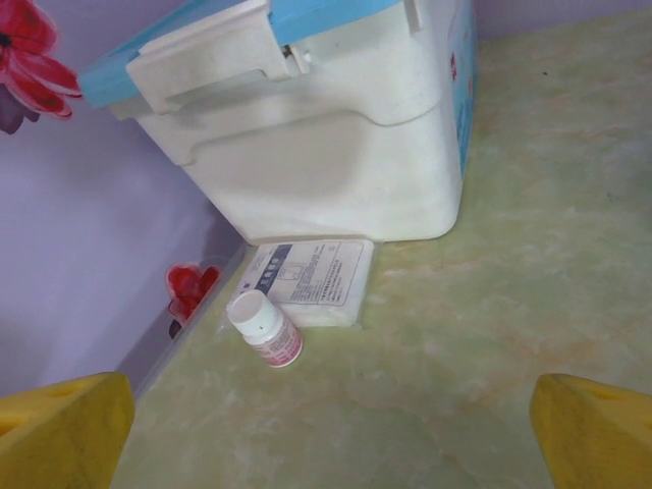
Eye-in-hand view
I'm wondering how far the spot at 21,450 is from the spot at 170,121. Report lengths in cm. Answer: About 23.1 centimetres
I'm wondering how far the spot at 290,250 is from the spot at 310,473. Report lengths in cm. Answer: About 15.4 centimetres
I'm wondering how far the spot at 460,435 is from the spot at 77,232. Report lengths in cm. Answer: About 31.1 centimetres
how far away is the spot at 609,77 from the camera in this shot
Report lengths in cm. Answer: About 34.6 centimetres
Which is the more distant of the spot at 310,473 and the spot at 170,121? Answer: The spot at 170,121
